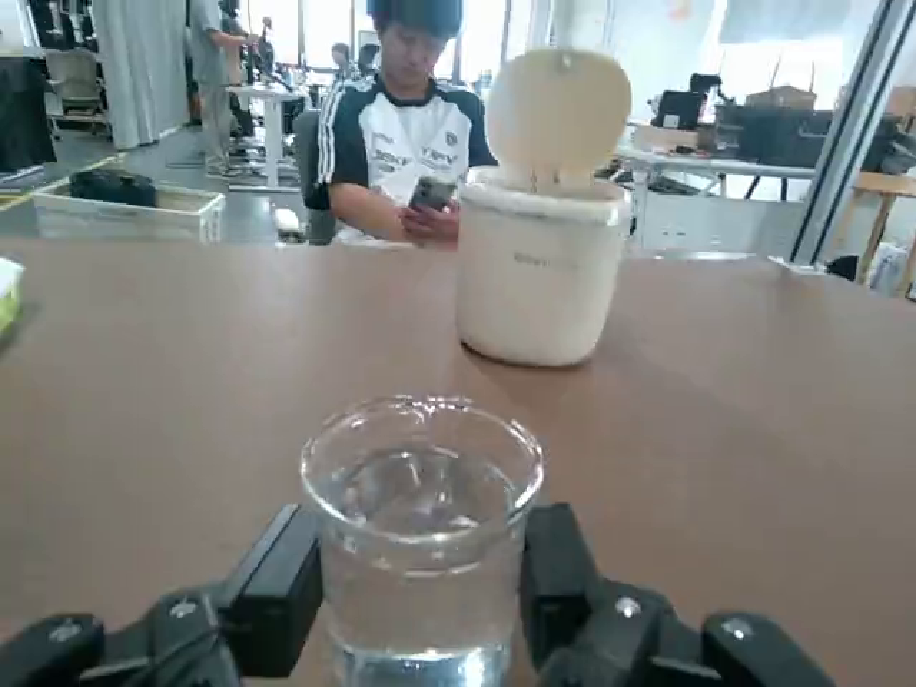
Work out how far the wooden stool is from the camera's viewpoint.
2140 millimeters.

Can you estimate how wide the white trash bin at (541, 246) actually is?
124 millimeters.

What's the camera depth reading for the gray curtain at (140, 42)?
5486 millimeters.

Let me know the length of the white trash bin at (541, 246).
237 millimeters.

